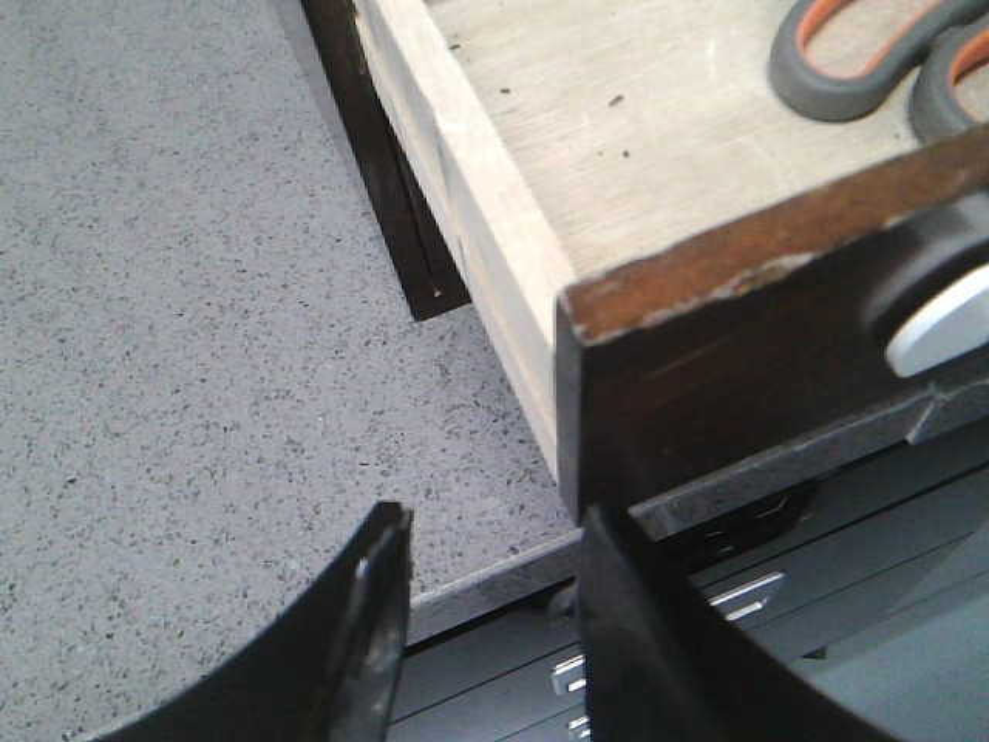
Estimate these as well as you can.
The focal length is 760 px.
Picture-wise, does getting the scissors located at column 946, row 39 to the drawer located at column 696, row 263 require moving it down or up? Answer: Down
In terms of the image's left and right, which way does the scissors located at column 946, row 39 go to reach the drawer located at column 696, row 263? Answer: Left
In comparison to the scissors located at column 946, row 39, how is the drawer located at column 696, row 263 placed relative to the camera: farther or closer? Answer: Closer
